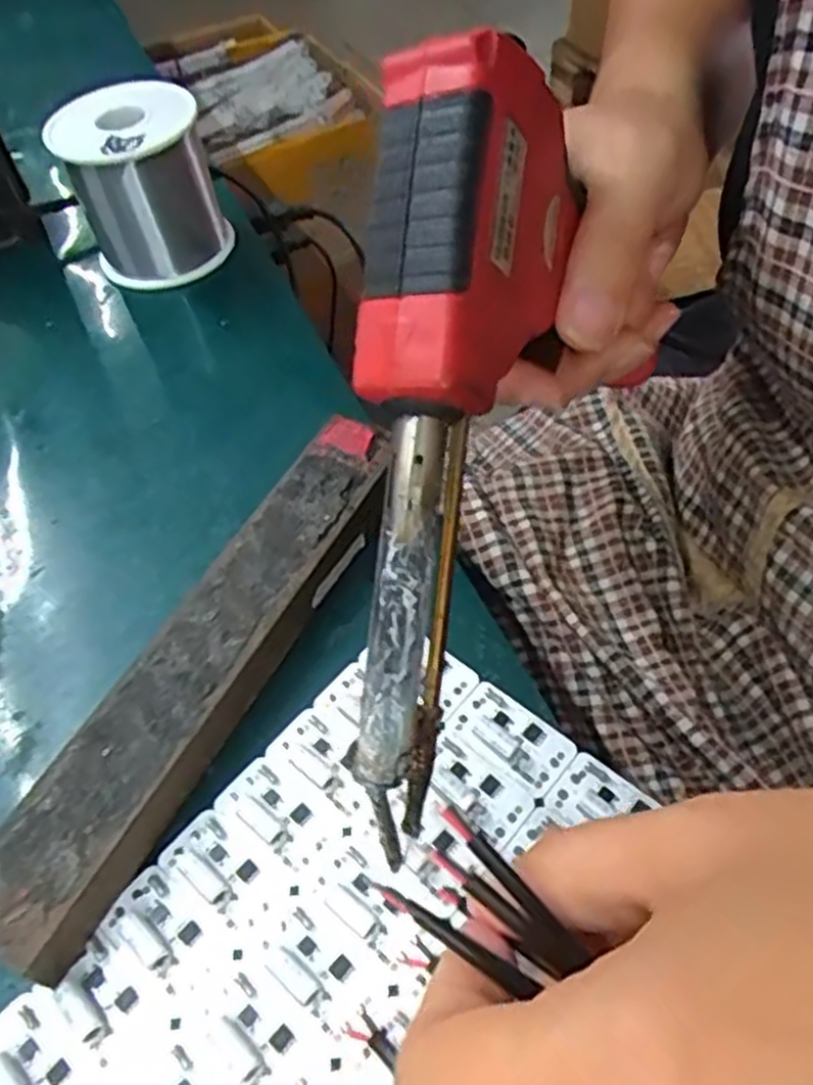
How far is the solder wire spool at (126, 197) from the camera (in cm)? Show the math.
Opposite edges: (109, 85), (168, 289)
Physical size ~ 10.0 cm
Size in pixels = sqrt((168 - 109)**2 + (289 - 85)**2) = 212 px
Focal length ~ 790 px
Depth = focal length * physical size / size in pixels = 790 * 10.0 / 212 = 37.3 cm
